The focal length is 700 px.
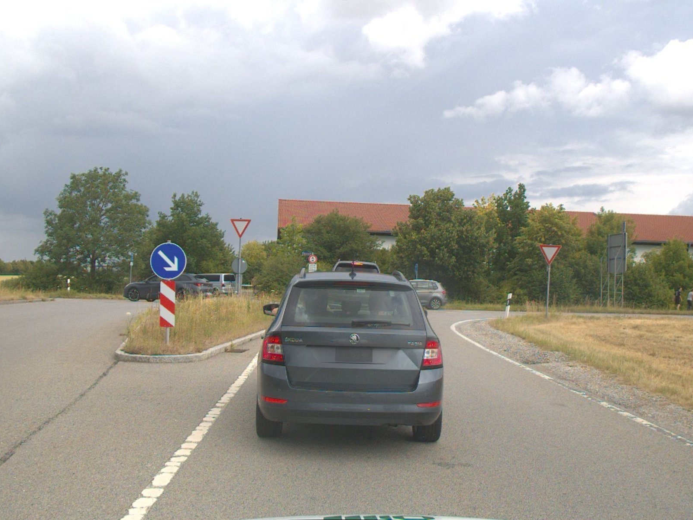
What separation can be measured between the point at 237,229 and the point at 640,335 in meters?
14.9

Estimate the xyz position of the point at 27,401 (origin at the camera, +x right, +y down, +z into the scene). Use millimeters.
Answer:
(-3485, 1481, 7640)

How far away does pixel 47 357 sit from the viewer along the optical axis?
11.2 meters

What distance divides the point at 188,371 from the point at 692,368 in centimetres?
940

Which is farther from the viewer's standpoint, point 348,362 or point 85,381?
point 85,381

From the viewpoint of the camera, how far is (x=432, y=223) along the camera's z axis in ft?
166

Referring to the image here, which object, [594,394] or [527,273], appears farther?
[527,273]

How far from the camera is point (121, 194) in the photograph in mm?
48344

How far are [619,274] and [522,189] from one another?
11.7m

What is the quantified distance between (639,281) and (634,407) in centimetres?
4635

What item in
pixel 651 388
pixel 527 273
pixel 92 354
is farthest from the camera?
pixel 527 273

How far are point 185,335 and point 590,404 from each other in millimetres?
7781

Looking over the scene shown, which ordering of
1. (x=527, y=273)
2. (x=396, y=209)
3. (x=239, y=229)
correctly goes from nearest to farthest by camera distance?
(x=239, y=229), (x=527, y=273), (x=396, y=209)

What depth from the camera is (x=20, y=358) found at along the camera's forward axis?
11018mm

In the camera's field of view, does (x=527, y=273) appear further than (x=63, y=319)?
Yes

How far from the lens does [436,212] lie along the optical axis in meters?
50.9

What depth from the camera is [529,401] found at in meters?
8.52

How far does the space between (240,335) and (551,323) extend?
1381cm

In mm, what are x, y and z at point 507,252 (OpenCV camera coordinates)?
(13671, -627, 59351)

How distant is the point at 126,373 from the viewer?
966 centimetres

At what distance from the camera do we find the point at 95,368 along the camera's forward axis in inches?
399

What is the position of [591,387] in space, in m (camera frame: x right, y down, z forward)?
(3.61, 1.79, 10.32)

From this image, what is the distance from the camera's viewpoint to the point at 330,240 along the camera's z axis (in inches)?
2226
